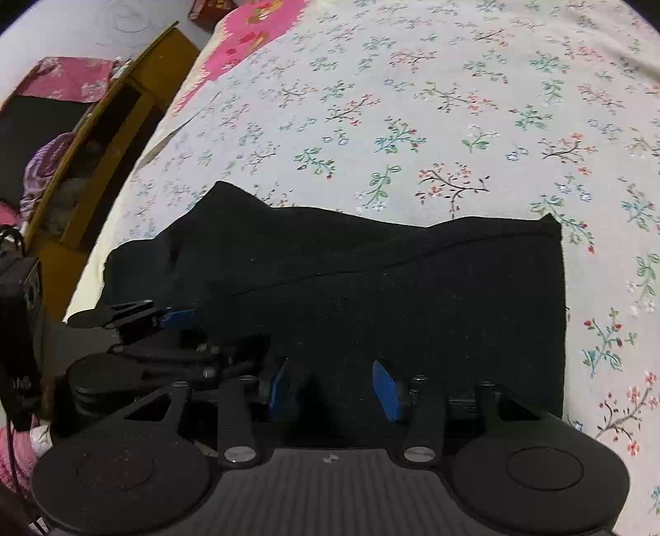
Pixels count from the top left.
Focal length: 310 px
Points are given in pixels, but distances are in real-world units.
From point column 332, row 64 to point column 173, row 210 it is 32.9 cm.
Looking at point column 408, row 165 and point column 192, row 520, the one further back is point column 408, row 165.
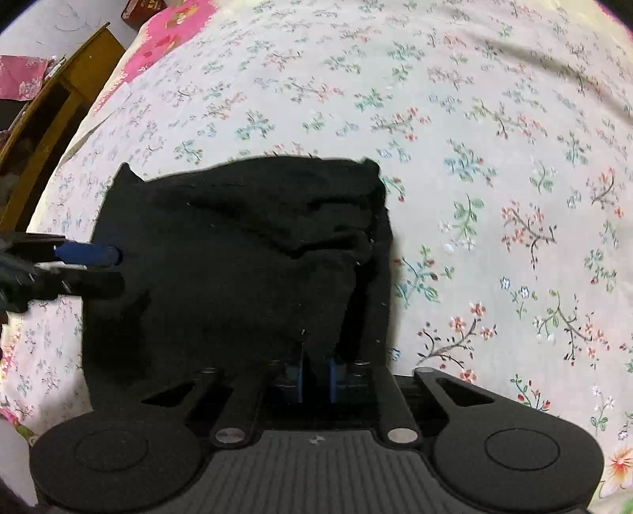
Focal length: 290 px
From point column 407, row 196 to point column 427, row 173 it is 2.9 cm.
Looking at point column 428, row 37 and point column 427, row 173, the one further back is point column 428, row 37.
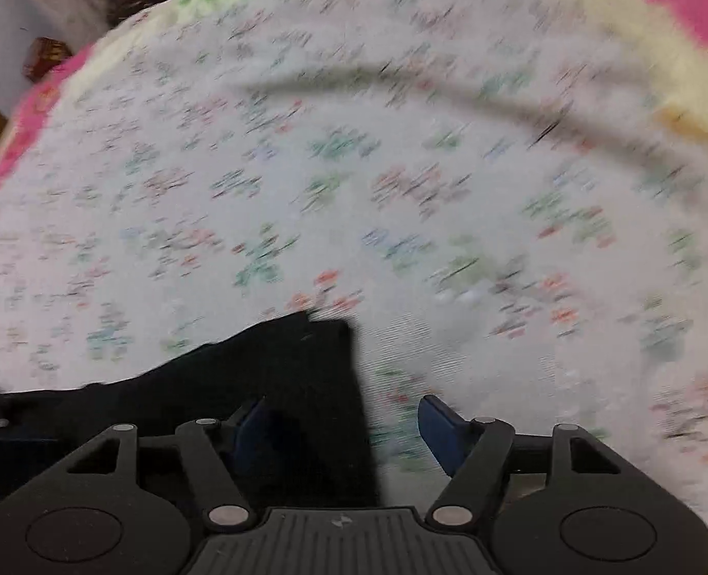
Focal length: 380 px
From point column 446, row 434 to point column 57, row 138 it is 70.1 cm.
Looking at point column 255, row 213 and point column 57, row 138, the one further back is point column 57, row 138.
